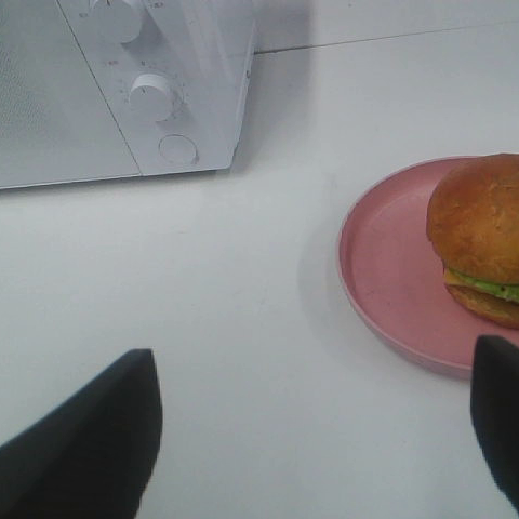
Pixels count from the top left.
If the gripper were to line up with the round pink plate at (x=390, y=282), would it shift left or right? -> right
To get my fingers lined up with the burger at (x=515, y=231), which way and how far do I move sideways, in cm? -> right: 13 cm
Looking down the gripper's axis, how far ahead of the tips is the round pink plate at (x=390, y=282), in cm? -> 28 cm
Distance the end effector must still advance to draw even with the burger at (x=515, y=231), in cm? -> 21 cm
